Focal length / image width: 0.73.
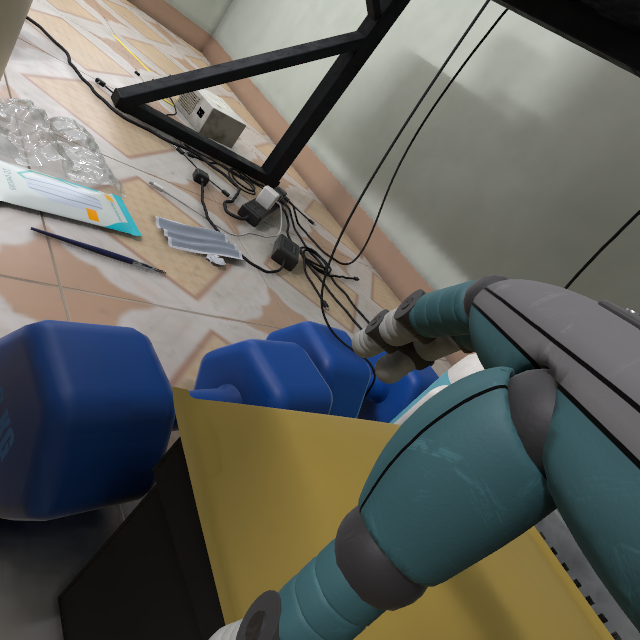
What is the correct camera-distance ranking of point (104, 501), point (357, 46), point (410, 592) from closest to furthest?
point (410, 592)
point (104, 501)
point (357, 46)

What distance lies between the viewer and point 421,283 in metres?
1.415

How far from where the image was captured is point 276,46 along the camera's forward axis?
208.7 centimetres

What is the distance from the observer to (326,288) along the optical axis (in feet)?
3.614

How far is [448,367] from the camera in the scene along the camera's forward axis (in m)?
1.281

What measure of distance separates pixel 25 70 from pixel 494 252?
1.149 meters

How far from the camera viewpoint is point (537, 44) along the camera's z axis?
4.298ft

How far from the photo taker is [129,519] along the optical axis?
0.919ft

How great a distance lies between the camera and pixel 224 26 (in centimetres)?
239.9

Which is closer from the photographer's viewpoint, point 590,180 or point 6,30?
point 6,30

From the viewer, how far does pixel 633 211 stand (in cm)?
109.5

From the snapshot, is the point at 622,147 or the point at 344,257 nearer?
the point at 622,147

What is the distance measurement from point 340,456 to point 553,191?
3.825 ft

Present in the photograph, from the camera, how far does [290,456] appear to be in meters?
0.277

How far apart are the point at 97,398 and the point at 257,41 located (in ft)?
7.614

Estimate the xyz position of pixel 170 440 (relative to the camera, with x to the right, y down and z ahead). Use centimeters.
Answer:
(-15.3, 12.3, 48.2)

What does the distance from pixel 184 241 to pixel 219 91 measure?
4.936ft

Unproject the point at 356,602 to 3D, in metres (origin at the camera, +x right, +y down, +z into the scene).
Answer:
(0.007, 0.050, 0.084)

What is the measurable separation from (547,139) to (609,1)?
1.770ft

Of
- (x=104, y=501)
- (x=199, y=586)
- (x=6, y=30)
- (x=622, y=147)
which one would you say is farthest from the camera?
(x=622, y=147)

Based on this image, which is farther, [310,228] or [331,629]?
[310,228]

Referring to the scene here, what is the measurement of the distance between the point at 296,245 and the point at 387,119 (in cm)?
78.4

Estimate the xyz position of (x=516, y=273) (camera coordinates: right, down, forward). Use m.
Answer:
(0.518, -0.122, 1.246)
